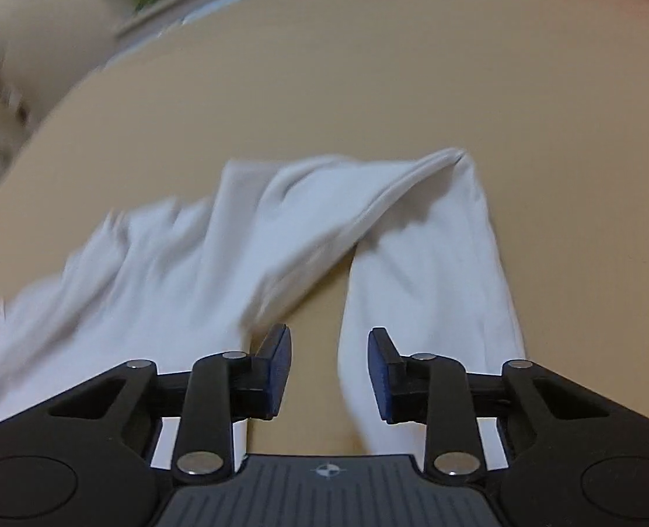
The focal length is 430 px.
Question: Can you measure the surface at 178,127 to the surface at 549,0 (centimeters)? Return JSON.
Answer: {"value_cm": 63.4}

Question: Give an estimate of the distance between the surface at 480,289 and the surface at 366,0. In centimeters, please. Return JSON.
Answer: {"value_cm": 76.0}

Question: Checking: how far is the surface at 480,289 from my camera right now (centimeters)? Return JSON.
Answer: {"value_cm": 24.0}

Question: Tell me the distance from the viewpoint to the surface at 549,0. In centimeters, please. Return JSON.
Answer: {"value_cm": 52.2}

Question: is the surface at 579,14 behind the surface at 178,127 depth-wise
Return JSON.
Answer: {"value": false}

